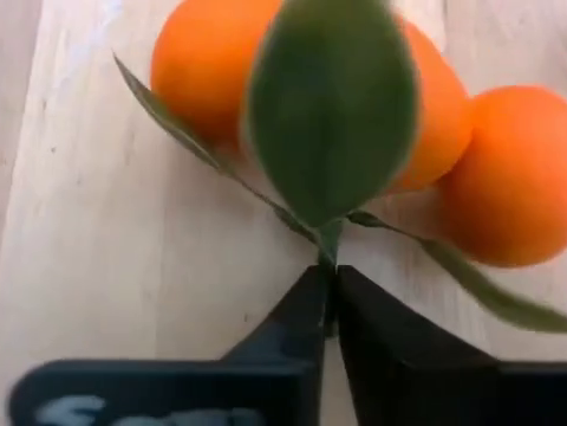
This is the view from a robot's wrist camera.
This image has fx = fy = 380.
Prompt: What's the distance to the point at (27,191) from the camera position?
A) 0.067 meters
B) 0.110 meters
C) 0.302 meters
D) 0.182 meters
Response: B

Prompt: How much distance separates the camera from the thin green stem near (327,247)?
A) 0.026 meters
B) 0.051 meters
C) 0.013 meters
D) 0.100 meters
Response: D

Prompt: Given the point at (123,172) and the point at (385,95), return the one closer to the camera.
A) the point at (123,172)
B) the point at (385,95)
Response: B

Prompt: the point at (85,159) further than 0.3 meters from cam
A) Yes
B) No
Response: B

